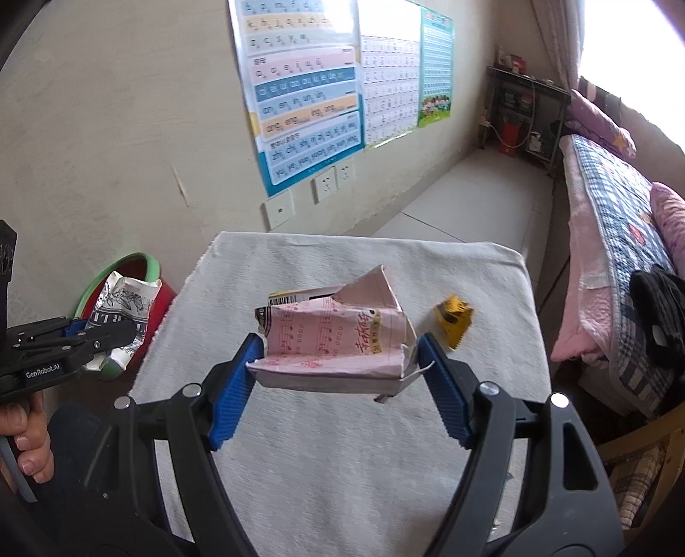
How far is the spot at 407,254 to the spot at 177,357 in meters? 0.364 m.
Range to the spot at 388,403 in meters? 0.249 m.
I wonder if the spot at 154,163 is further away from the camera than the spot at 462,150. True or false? False.
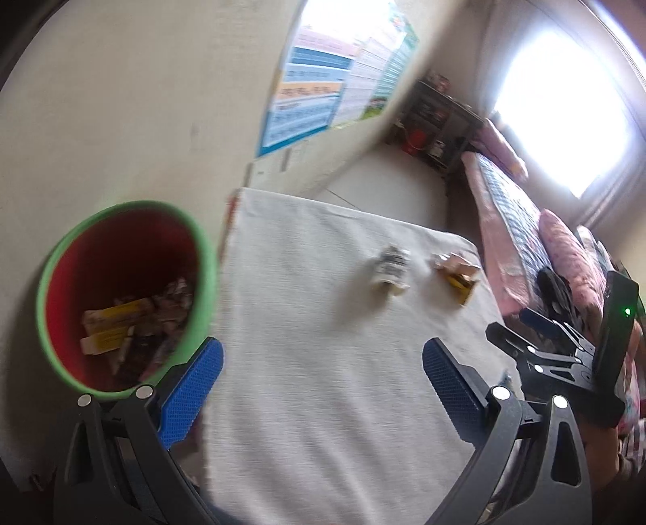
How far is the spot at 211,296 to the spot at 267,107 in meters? 0.438 m.
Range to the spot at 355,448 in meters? 0.214 m.
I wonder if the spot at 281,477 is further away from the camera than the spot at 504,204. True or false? False.
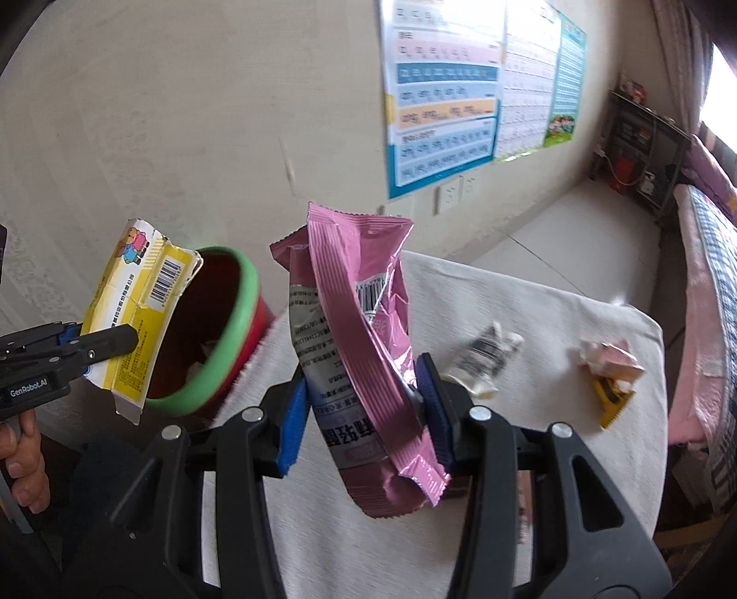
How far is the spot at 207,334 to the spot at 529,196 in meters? 1.238 m.
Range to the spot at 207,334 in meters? 0.458 m.
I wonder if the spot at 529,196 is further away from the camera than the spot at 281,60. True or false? True.
